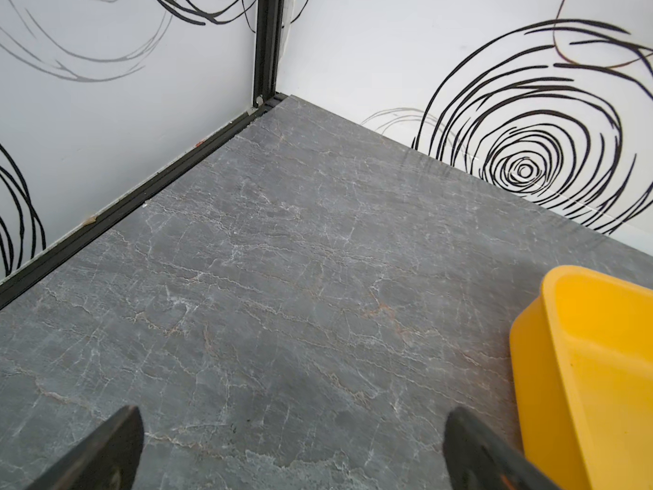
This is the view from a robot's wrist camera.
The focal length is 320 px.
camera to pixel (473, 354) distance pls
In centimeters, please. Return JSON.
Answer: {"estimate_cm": 30.0}
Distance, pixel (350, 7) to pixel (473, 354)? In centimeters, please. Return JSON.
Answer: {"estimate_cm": 46.2}
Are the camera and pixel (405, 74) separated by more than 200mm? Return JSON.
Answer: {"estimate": true}
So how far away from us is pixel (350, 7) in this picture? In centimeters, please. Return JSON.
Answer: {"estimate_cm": 46.6}
